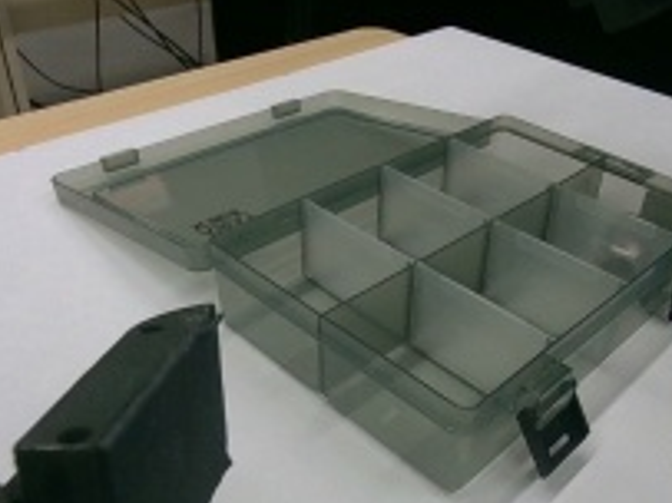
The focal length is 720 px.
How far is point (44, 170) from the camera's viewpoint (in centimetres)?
41.4

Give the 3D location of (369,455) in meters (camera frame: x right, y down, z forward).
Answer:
(0.012, 0.071, 0.246)

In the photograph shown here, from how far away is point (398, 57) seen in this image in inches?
23.12

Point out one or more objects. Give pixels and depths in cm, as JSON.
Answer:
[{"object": "tray", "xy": [481, 263], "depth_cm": 30.4}]

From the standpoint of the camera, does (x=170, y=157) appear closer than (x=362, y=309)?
No

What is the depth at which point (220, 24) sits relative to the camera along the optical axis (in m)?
1.682

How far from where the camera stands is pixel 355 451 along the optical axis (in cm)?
24.6

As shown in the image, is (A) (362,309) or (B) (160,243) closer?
(A) (362,309)

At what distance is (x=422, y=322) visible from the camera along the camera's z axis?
0.279 meters

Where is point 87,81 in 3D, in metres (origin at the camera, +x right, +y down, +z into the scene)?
(-0.699, -0.481, 2.138)

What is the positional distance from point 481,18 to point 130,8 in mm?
962

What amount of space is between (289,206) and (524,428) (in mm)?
136

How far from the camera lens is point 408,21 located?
1302 millimetres

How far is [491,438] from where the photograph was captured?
224 mm

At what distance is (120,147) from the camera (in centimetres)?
44.1

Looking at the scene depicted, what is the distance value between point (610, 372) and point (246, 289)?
0.149 m

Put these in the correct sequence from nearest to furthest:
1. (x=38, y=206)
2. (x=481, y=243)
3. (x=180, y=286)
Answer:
(x=481, y=243) < (x=180, y=286) < (x=38, y=206)

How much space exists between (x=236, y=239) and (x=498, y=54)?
0.391m
